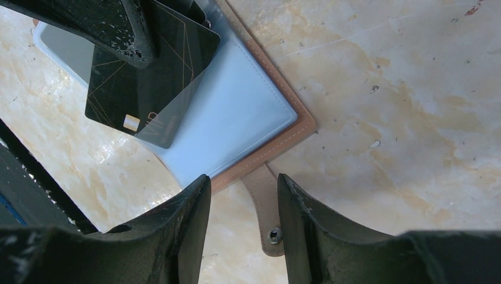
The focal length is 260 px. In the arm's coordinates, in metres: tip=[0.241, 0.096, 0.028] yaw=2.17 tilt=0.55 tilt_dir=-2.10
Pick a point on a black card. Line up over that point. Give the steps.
Black card: pixel (131, 93)
Spot straight below the gripper: (248, 170)
Gap right in the picture ~ -0.064 m
Gap up in the picture ~ 0.048 m
Picture right, in the arm's axes = (cos(yaw), sin(yaw)) = (cos(2.17), sin(2.17)) = (-0.564, 0.826)
Picture up, in the arm's axes = (-sin(yaw), cos(yaw)) = (-0.826, -0.564)
Move = gap right * picture right + gap up * picture up = -0.064 * (-0.564, 0.826) + 0.048 * (-0.826, -0.564) = (-0.004, -0.080) m
Target = tip + move = (0.241, 0.096) + (-0.004, -0.080) = (0.237, 0.016) m
Distance to move = sqrt((-0.004)**2 + (-0.080)**2) = 0.080 m
Lined up to begin with (within 0.02 m)? 0.080 >= 0.02, so no
